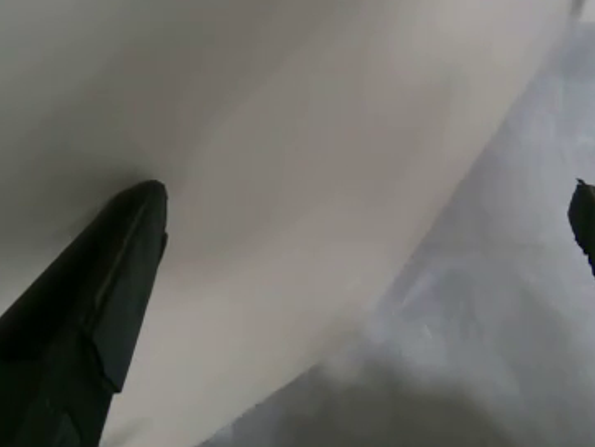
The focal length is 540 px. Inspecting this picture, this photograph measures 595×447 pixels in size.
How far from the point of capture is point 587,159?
2.018ft

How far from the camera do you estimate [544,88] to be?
24.62 inches

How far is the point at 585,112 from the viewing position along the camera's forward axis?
0.613 meters

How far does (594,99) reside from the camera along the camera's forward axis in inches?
23.97
